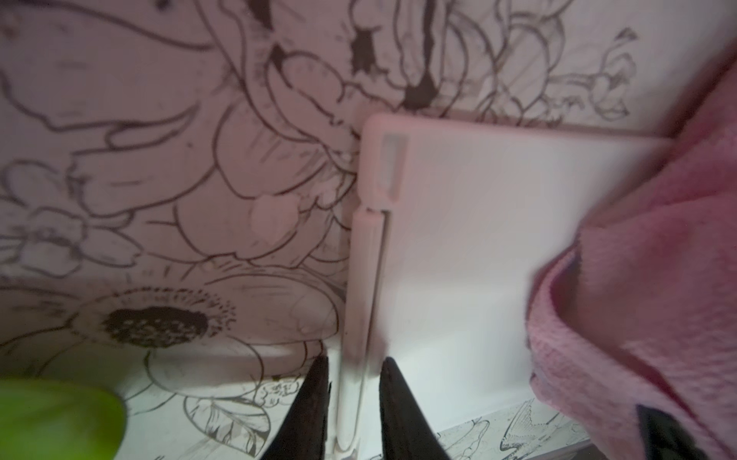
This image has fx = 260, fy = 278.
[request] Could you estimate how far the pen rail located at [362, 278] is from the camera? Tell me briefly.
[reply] I'd say 75 mm.
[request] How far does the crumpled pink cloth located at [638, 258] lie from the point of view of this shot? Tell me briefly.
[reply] Estimated at 83 mm.
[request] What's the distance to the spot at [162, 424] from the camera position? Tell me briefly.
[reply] Somewhere near 87 mm.
